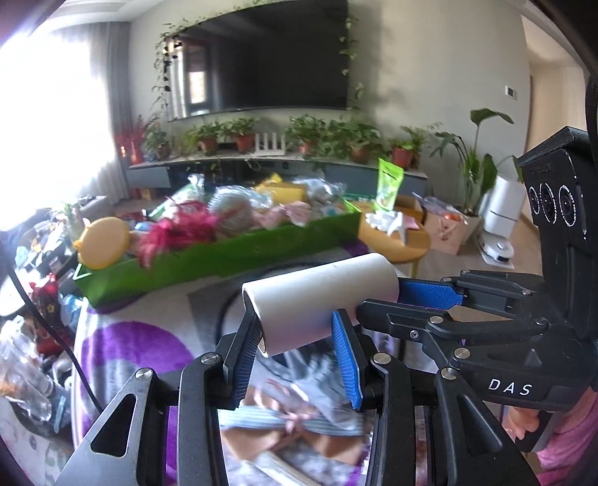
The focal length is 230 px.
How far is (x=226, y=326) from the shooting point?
0.946 ft

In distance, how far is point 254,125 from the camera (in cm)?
153.8

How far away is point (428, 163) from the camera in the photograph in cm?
135.6

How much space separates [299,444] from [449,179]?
179.2cm

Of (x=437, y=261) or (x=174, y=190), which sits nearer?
(x=437, y=261)

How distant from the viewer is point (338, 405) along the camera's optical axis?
0.551ft

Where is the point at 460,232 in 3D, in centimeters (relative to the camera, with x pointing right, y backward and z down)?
(101.3, -117.3, -14.3)

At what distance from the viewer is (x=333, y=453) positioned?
0.517 ft

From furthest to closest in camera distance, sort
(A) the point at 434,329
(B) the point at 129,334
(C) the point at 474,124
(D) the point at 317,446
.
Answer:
(C) the point at 474,124, (B) the point at 129,334, (D) the point at 317,446, (A) the point at 434,329

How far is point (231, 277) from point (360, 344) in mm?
307

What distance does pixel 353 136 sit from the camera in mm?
1212

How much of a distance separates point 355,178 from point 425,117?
0.721 metres

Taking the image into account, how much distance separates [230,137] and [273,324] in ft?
5.680

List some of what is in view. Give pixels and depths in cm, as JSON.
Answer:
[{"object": "purple-and-white rug", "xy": [123, 348], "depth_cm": 23.8}]

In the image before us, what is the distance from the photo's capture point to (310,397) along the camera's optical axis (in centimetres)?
18.8

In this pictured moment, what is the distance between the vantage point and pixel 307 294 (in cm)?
11.8

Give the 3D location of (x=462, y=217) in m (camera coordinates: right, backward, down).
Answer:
(1.043, -1.174, -0.240)

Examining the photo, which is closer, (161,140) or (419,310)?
(419,310)
